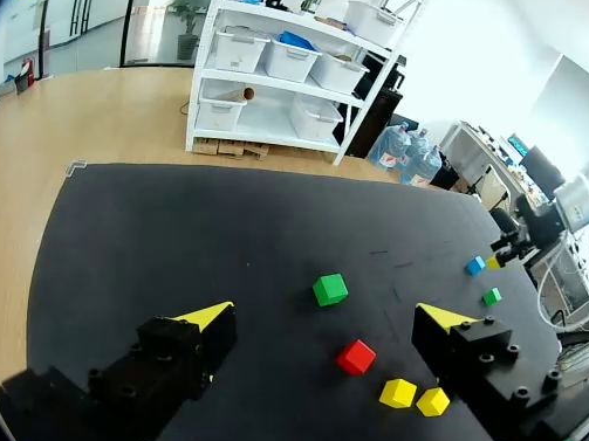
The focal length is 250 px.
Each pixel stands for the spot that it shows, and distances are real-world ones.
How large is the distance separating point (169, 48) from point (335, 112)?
7.458ft

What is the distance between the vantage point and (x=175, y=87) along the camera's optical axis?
2.00 metres

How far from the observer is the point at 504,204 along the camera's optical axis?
1535 mm

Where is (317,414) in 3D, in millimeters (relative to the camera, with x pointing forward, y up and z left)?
(208, -213, -18)

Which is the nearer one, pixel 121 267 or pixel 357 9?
pixel 121 267

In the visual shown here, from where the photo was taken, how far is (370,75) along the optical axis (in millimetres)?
1519

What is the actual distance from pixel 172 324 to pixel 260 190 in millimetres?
344

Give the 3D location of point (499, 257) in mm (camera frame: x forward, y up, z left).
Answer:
(348, -75, -388)

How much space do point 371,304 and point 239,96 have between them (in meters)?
1.35

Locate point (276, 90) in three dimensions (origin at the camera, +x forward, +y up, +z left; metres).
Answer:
(1.770, 1.029, 0.163)

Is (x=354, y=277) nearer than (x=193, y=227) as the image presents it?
No

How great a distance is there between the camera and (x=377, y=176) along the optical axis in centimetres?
201.6

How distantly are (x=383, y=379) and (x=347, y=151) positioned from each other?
6.475 feet

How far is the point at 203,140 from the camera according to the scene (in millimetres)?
1533

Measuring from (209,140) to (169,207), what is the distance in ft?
4.55

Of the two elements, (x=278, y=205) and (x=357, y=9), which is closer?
(x=278, y=205)

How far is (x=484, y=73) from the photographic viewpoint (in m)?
1.71

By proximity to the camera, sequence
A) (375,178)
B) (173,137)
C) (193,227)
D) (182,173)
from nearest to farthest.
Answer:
(193,227) → (182,173) → (173,137) → (375,178)

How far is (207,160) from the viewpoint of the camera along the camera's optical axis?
150.4 centimetres

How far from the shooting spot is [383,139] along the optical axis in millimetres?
1997

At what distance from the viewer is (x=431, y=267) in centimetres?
41.6

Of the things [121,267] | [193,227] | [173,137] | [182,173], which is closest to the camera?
[121,267]

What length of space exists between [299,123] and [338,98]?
0.34 m
